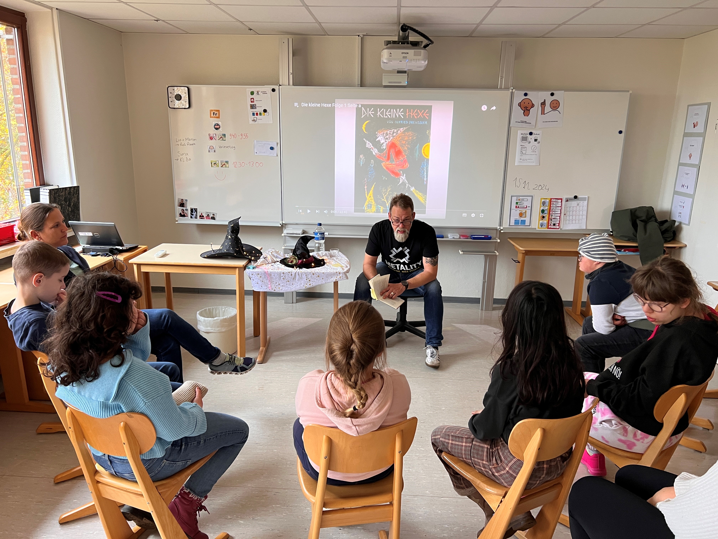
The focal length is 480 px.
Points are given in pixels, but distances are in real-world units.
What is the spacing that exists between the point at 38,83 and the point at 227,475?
3.12 meters

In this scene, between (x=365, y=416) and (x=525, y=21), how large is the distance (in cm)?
318

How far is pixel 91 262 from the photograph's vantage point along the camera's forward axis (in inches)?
118

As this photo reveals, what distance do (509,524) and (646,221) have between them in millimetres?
3392

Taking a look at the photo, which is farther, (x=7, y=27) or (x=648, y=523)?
(x=7, y=27)

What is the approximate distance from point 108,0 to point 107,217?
1.72m

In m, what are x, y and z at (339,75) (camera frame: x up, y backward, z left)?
(1.66, -4.10, 0.17)

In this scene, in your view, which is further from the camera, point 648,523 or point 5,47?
point 5,47

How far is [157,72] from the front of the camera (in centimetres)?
419

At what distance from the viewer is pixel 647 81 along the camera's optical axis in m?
3.98

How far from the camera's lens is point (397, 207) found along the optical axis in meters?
3.23

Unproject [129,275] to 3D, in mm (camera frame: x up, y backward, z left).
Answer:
(-41, -3422, 1645)

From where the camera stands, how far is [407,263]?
3473 mm

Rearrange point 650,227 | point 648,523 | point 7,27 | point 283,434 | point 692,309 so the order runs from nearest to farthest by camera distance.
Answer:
point 648,523, point 692,309, point 283,434, point 7,27, point 650,227

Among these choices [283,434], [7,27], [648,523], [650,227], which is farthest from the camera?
[650,227]

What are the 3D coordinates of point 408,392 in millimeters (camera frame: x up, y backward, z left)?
(-383, -1496, -156)

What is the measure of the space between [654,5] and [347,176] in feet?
7.95

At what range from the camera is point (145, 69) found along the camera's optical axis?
165 inches

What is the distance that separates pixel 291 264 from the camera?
3.16 meters

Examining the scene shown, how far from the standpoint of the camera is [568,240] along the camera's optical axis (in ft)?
13.8

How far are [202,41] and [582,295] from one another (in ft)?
13.3

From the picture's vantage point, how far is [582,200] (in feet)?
13.5

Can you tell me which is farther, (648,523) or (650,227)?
(650,227)
